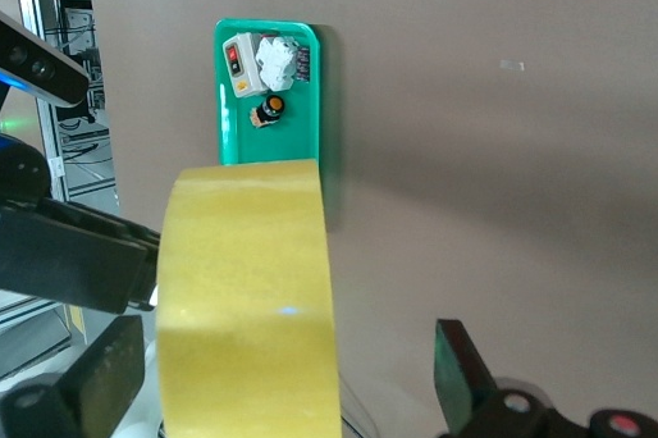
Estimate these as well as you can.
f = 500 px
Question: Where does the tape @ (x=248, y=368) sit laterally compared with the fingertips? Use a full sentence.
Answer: The side-to-side move that centers the gripper on the tape @ (x=248, y=368) is 0.6 inches to the left.

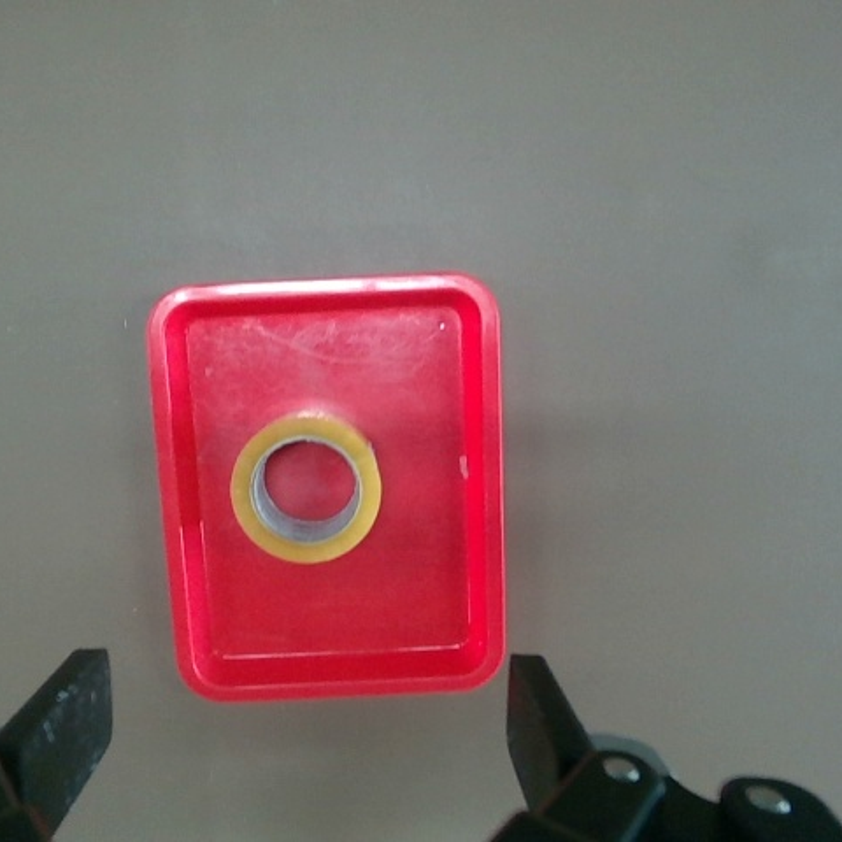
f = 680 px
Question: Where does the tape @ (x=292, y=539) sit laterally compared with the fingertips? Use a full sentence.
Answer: The side-to-side move that centers the gripper on the tape @ (x=292, y=539) is 1.5 inches to the left.

